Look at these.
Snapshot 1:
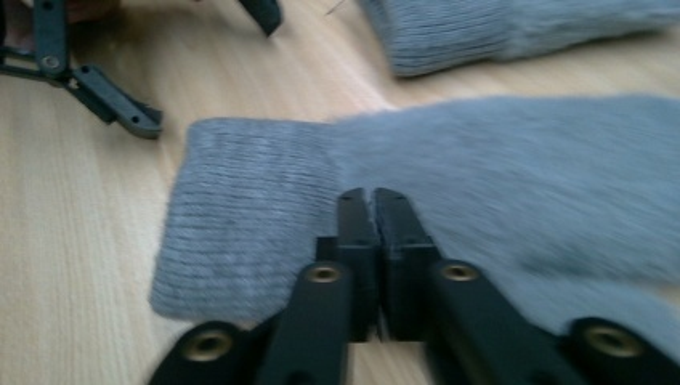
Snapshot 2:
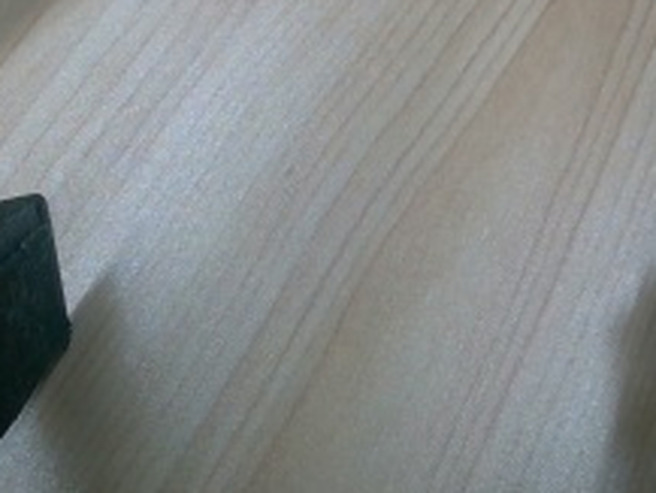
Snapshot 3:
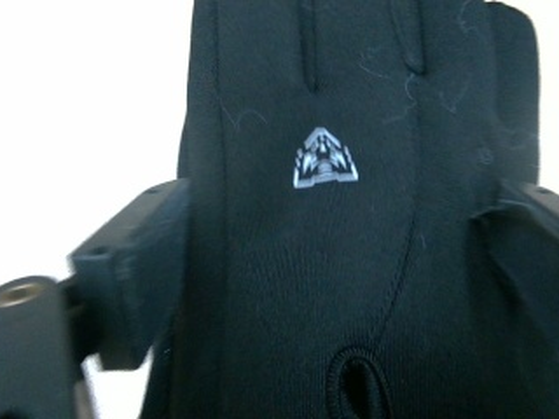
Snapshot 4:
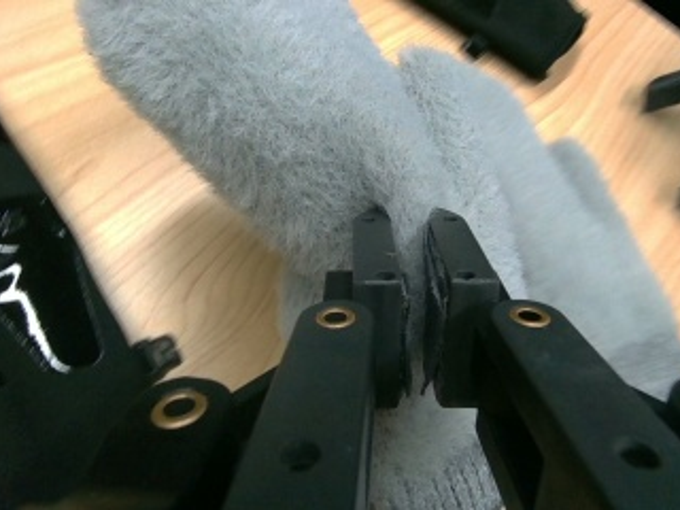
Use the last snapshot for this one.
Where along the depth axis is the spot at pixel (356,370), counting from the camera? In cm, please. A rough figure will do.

about 6 cm

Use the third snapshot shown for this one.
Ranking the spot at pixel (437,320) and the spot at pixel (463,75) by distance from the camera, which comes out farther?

the spot at pixel (463,75)

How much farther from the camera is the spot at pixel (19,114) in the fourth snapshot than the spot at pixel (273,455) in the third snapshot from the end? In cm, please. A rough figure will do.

11 cm

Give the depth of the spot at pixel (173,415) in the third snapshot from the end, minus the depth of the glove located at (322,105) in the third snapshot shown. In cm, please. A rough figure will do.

-2 cm

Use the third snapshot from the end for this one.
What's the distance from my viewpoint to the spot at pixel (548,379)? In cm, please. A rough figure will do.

about 9 cm

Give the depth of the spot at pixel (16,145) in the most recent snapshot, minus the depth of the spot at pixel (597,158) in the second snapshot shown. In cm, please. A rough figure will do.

7 cm

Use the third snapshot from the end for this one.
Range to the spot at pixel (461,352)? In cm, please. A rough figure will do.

about 9 cm

